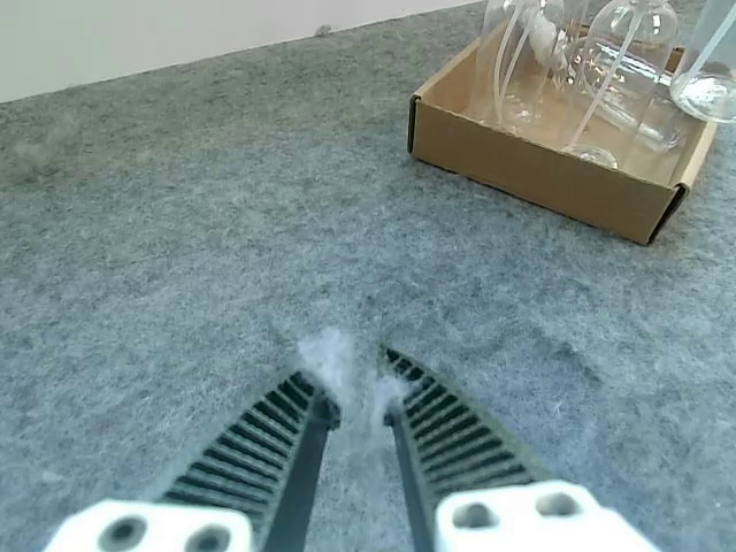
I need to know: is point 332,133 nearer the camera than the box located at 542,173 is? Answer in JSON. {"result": false}
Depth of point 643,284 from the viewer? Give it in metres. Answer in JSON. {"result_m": 0.254}
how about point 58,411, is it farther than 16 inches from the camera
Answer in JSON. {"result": false}
